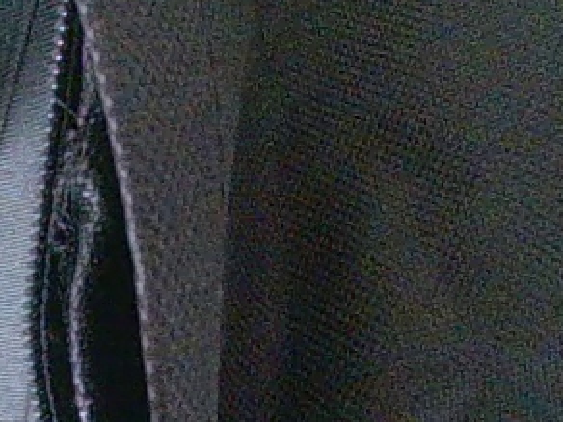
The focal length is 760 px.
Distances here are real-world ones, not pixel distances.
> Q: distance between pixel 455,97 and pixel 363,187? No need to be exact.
0.02 m
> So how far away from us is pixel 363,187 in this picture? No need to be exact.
0.14 m
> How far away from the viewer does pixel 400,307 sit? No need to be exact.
0.14 m
